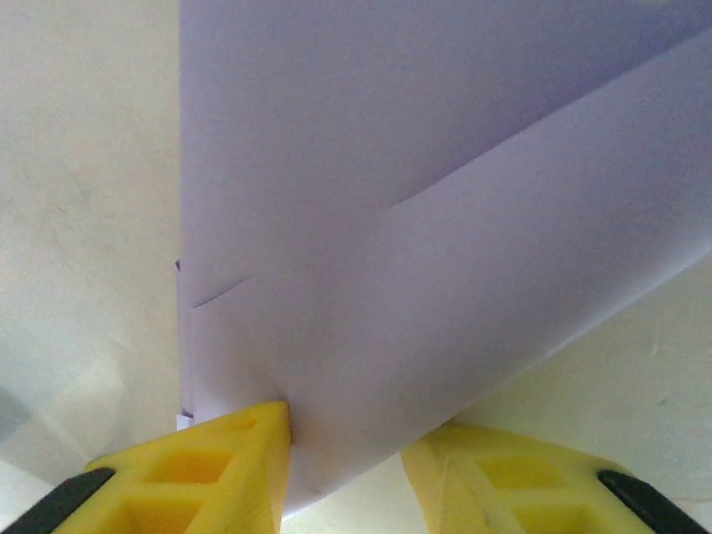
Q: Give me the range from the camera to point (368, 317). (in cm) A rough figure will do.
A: 7 cm or so.
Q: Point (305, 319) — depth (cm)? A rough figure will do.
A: Maybe 7 cm.
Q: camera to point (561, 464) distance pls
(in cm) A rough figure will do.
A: 7 cm, roughly.
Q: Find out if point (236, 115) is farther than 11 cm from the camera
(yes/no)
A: No
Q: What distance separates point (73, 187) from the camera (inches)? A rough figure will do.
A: About 3 in from the camera.
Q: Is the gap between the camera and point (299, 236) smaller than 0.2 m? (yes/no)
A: Yes
